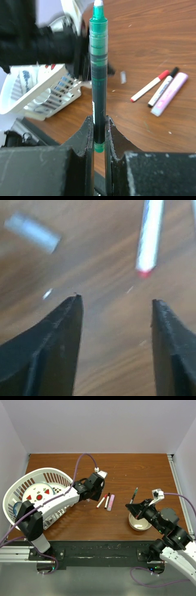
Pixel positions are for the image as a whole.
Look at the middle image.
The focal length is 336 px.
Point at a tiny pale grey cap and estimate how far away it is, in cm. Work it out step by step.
Location: (33, 232)
Opposite edges: (10, 217), (57, 244)
Size in the image = √((57 − 10)² + (244 − 217)²) = 54 px
Actual size ≈ 4.2 cm
Distance = focal length × actual size / size in the image = 336 × 4.2 / 54 = 26.1 cm
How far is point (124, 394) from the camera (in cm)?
28.8
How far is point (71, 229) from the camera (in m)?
0.26
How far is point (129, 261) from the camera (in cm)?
26.7
